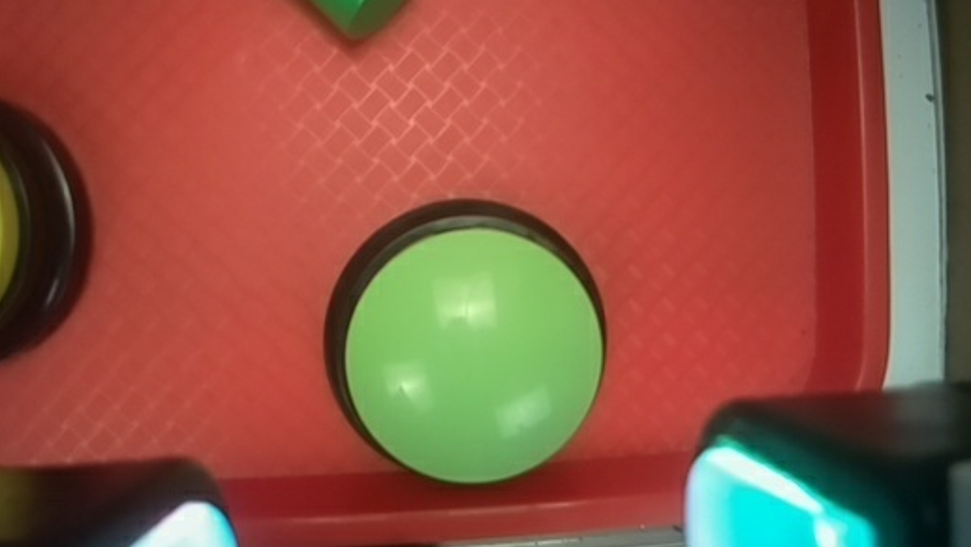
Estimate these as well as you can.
width of the green button:
7.9 centimetres
measured depth of the green button:
17.1 centimetres
